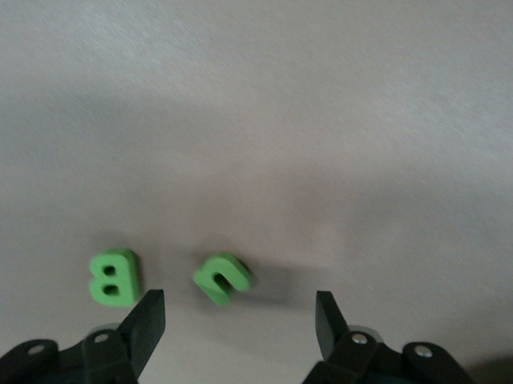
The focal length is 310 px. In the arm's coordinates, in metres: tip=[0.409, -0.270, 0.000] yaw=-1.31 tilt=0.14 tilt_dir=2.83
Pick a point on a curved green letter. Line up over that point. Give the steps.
Curved green letter: at (223, 278)
Going straight down, the gripper lands at: (242, 301)
Gap right in the image ≈ -0.010 m
Gap up in the image ≈ 0.015 m
Image right, in the arm's axes = (cos(yaw), sin(yaw)) = (cos(-1.31), sin(-1.31)) = (0.258, -0.966)
Image up, in the arm's axes = (-sin(yaw), cos(yaw)) = (0.966, 0.258)
Move = gap right × image right + gap up × image up = -0.010 × (0.258, -0.966) + 0.015 × (0.966, 0.258) = (0.012, 0.014) m
Target = tip + move = (0.409, -0.270) + (0.012, 0.014) = (0.421, -0.256) m
Distance to move = √(0.012² + 0.014²) = 0.018 m
Lined up before the move (within 0.02 m)? 0.018 < 0.02, so yes
